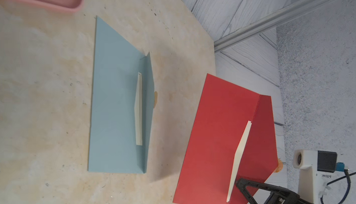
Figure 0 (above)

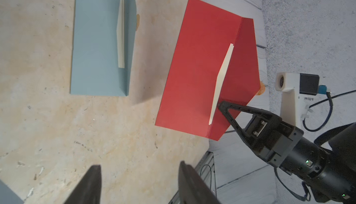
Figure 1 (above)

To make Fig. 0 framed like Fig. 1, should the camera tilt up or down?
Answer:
down
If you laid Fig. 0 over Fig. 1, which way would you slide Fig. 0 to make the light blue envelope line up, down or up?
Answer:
up
